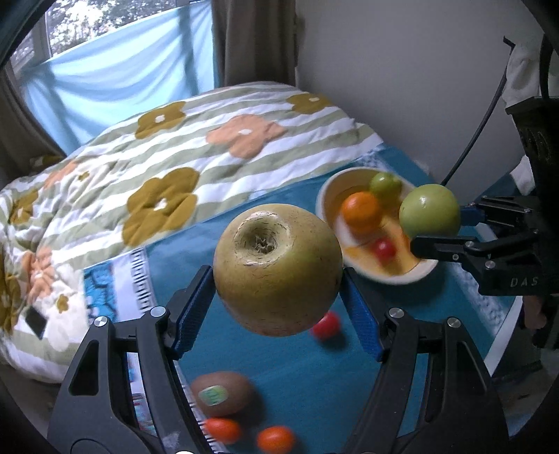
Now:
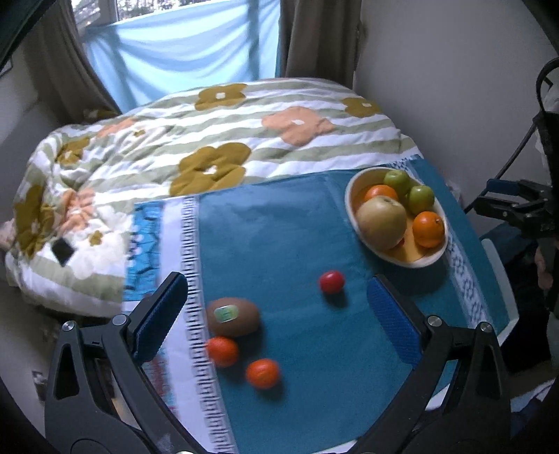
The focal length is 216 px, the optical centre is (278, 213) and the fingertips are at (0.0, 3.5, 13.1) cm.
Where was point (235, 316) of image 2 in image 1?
[224, 398]
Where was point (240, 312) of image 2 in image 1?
[228, 392]
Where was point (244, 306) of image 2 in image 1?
[231, 382]
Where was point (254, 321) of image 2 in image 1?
[248, 393]
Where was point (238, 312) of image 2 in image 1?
[226, 393]
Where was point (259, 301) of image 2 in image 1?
[247, 366]
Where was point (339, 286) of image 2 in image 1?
[334, 328]
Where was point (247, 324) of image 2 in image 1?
[241, 398]
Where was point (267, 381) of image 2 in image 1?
[283, 448]
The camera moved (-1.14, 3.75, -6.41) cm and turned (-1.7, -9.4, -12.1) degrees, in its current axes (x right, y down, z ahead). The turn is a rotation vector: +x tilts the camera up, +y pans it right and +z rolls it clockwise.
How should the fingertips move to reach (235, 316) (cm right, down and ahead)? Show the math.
In image 1: (224, 398)
Lens distortion: too large to triangulate
Depth by eye ≈ 21.5 cm
Right of the camera ≈ -4.7 cm
Down from the camera ≈ 11.4 cm
From the fingertips = (right, down, depth) - fingertips = (-4.7, 11.4, 21.5) - (0.0, 3.5, 13.1) = (-4.7, 7.9, 8.4) cm
Between the fingers? no
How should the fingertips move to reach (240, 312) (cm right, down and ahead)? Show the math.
In image 1: (228, 392)
Lens distortion: too large to triangulate
Depth by eye ≈ 22.0 cm
Right of the camera ≈ -4.3 cm
Down from the camera ≈ 11.1 cm
From the fingertips = (right, down, depth) - fingertips = (-4.3, 11.1, 22.0) - (0.0, 3.5, 13.1) = (-4.3, 7.6, 8.9) cm
Between the fingers? no
